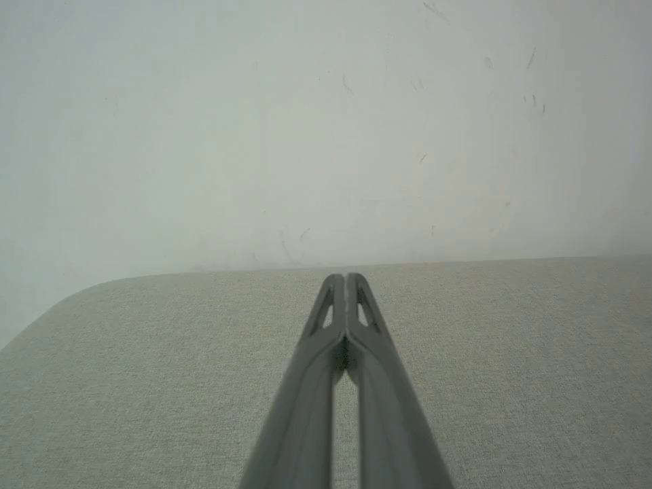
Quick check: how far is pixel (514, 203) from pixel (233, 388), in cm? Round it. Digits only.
52
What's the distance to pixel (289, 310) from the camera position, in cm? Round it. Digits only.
37
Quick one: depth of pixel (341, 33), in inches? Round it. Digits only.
18
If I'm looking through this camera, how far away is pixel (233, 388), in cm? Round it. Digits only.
28
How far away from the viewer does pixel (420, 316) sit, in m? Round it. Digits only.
0.34
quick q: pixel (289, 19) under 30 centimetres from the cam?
no
